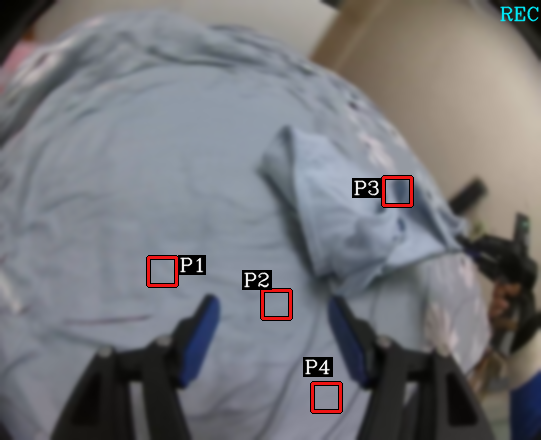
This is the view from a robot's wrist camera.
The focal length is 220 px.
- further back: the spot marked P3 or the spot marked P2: the spot marked P3
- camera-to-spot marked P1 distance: 0.208 m
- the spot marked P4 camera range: 0.183 m
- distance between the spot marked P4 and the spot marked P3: 0.306 m
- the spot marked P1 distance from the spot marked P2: 0.133 m
